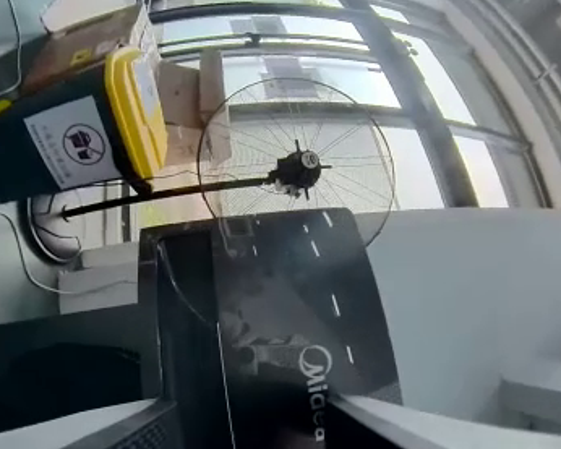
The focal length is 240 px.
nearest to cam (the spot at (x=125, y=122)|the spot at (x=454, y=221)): The spot at (x=125, y=122)
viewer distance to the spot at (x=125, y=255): 1023 mm
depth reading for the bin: 521 mm
